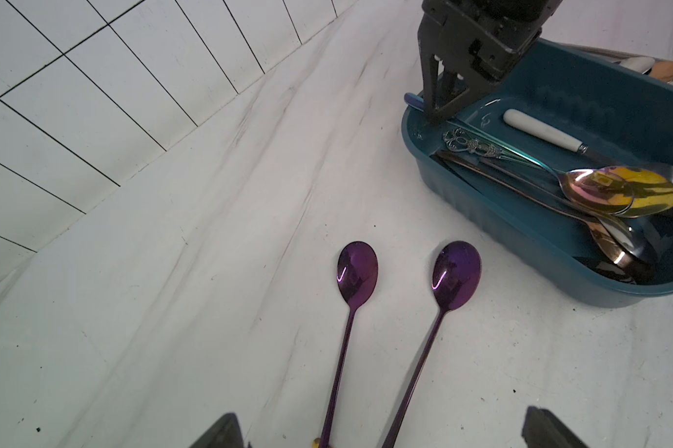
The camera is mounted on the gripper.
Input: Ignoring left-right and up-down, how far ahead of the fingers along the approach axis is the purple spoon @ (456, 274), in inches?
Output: 6 in
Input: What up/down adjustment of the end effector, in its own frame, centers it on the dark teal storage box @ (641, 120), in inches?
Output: up by 2 in
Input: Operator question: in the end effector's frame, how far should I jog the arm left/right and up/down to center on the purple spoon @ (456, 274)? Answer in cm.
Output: right by 6 cm and down by 5 cm
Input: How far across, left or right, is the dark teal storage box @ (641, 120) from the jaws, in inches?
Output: right by 8 in
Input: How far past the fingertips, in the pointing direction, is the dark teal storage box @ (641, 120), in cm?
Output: 21 cm
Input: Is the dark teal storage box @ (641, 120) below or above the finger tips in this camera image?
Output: above
